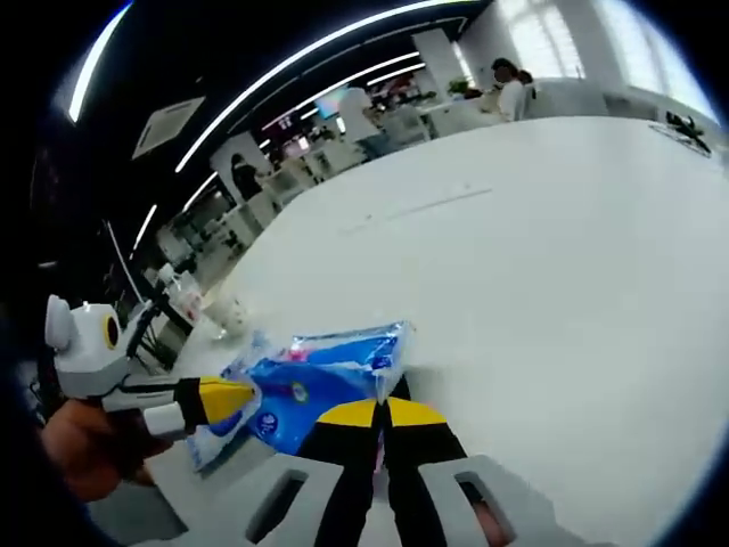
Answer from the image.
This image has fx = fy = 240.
- Measure how much further back point column 300, row 176 is relative to point column 343, row 374. In centimeters, please. Number only.
= 260.7
- Point column 429, row 209 vs the blue tissue pack at column 316, row 378: is the first one farther from the camera?
= Yes
- Taking depth into account, what's the distance between the blue tissue pack at column 316, row 378 and point column 429, row 209 in centimeters? Number only.
= 33.8
- How far into the scene is point column 469, row 217, counting from the camera in centimeters? Number only.
= 32.5
